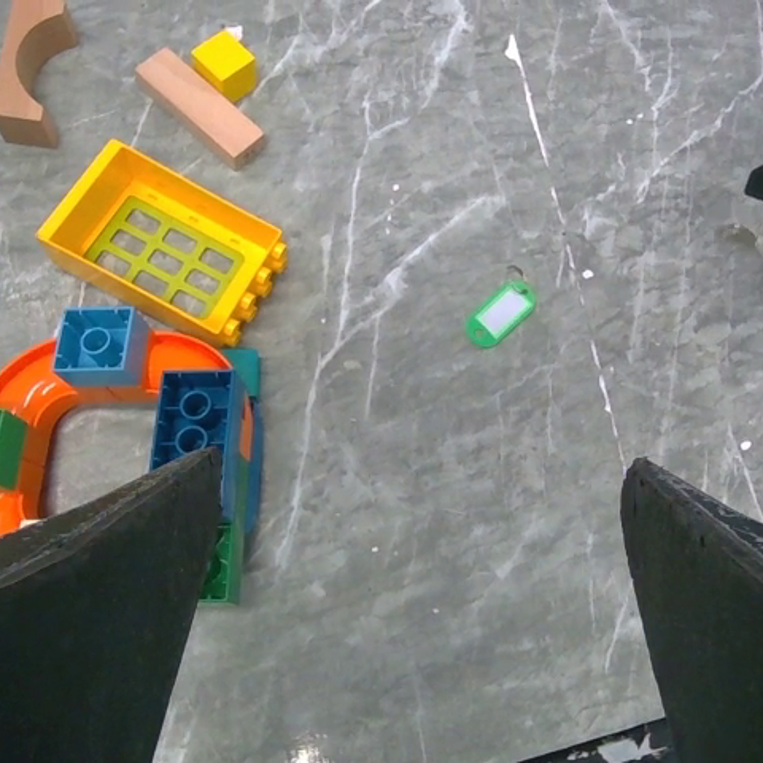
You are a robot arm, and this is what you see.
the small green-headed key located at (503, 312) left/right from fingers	right by 3.6 cm
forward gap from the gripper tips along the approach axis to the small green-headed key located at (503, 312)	20.5 cm
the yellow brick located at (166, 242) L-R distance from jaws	left by 14.7 cm
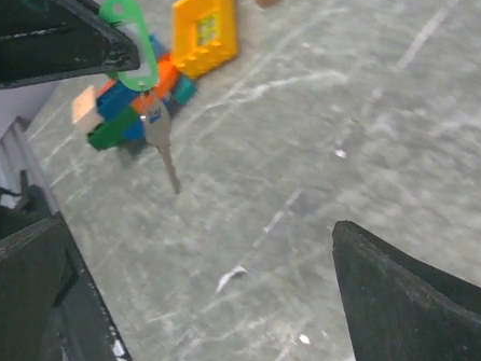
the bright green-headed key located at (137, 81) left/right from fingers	left by 3.5 cm
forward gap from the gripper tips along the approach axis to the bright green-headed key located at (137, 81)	11.1 cm
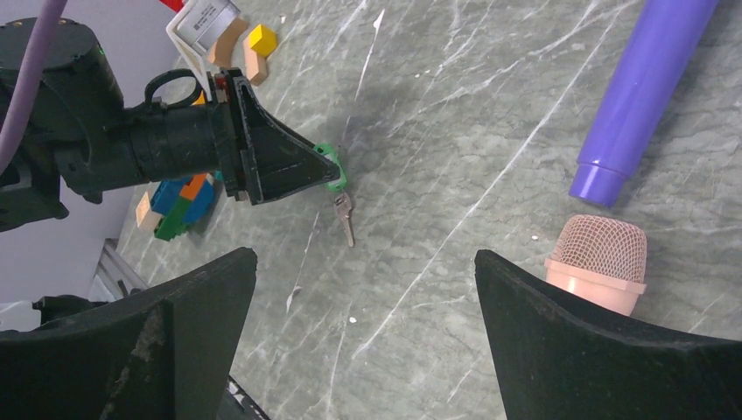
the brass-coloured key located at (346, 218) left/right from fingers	left by 2.5 cm
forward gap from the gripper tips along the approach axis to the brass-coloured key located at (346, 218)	14.5 cm
